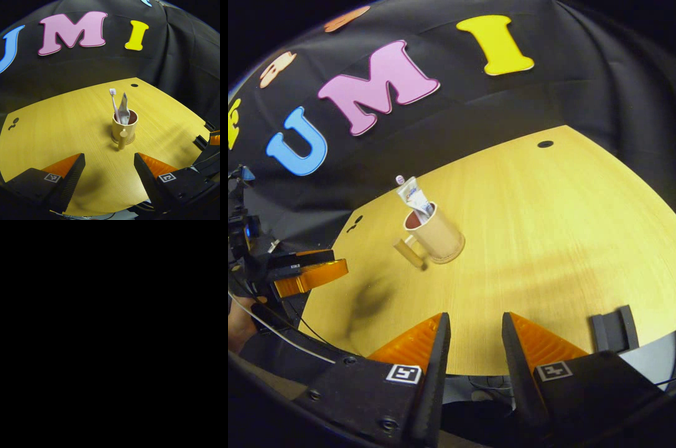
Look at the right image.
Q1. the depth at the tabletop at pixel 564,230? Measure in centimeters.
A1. 28.8

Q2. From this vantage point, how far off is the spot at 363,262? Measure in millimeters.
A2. 553

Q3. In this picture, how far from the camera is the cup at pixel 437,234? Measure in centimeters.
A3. 34.8

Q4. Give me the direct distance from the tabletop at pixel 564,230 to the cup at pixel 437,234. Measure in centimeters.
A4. 21.8

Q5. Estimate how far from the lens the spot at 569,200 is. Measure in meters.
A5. 0.325

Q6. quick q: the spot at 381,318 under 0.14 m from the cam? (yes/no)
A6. No

